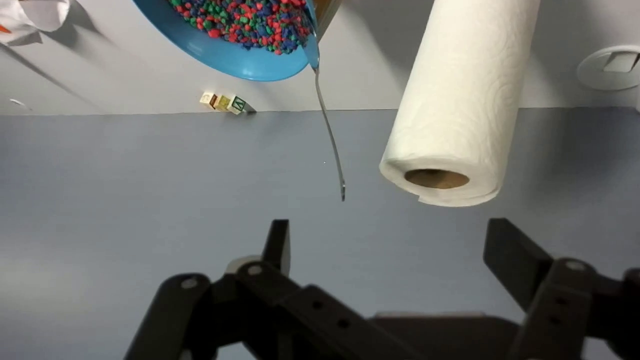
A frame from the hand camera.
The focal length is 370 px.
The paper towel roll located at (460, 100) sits 259 mm from the camera.
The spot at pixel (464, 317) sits 96 mm from the camera.
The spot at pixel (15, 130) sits 1741 mm from the camera.
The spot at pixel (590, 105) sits 565 mm from the camera.
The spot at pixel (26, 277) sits 1182 mm from the camera.
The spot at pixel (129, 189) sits 1090 mm from the camera.
